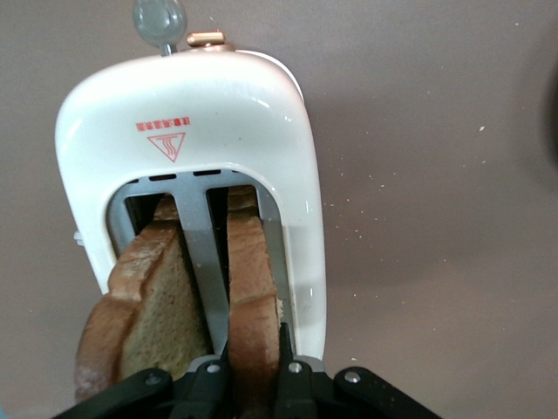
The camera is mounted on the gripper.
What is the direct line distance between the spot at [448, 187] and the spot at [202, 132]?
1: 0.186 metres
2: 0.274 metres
2
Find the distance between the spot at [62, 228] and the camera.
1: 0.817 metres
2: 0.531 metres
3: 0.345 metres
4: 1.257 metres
3
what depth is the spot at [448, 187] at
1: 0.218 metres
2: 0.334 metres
2
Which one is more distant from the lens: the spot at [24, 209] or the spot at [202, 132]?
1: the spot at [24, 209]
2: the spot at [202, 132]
1
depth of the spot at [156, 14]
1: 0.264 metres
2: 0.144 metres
2
